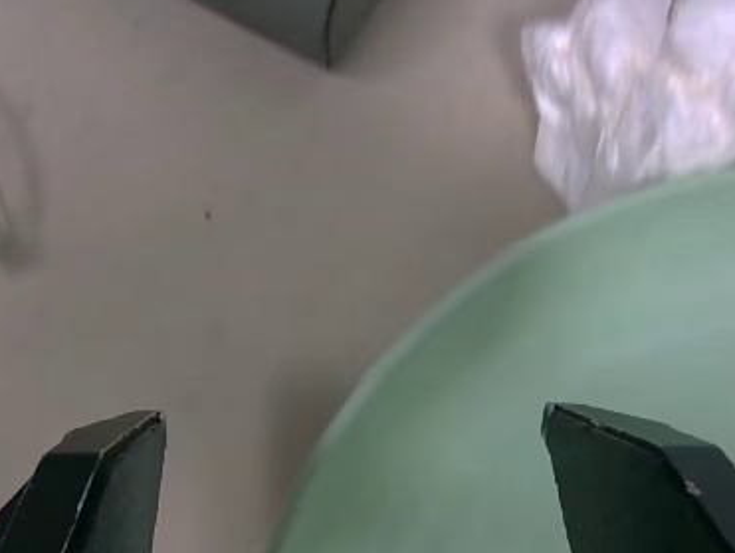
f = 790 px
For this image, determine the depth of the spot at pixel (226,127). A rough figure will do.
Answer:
Somewhere near 17 cm.
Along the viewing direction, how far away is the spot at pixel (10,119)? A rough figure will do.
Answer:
Depth: 17 cm.
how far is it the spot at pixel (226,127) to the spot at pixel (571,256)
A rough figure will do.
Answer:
Best guess: 8 cm.
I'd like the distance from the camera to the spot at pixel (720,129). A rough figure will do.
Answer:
It's roughly 14 cm from the lens.
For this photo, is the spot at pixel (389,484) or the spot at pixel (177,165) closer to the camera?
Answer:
The spot at pixel (389,484) sits closer.
